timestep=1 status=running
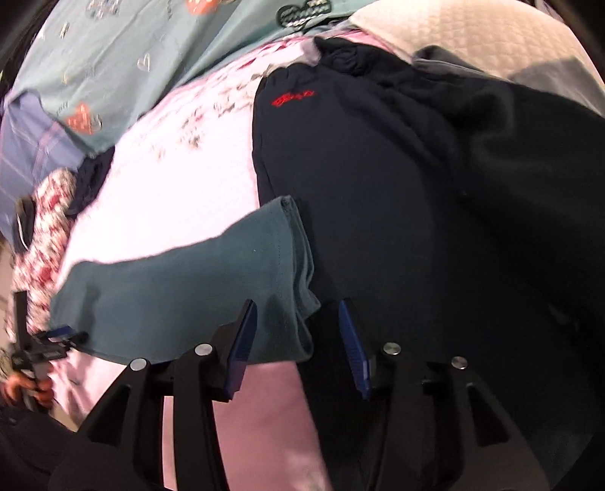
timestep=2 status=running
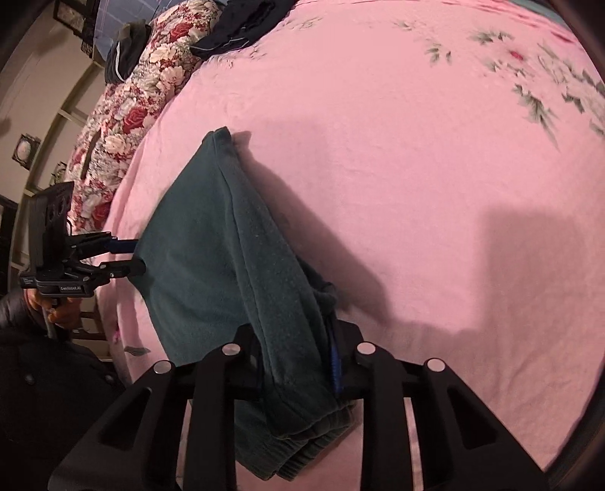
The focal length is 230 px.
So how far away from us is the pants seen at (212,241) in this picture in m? 0.173 m
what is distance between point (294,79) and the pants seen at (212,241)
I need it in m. 0.201 m
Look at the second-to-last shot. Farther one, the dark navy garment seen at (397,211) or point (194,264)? point (194,264)
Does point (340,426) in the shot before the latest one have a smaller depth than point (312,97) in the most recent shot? yes
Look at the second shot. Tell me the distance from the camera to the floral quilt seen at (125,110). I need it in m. 0.382 m
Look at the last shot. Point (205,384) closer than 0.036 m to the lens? no
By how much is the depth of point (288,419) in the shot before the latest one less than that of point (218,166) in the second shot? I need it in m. 0.069 m
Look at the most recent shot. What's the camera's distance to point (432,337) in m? 0.103 m
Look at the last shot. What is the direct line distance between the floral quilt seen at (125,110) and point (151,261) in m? 0.484 m
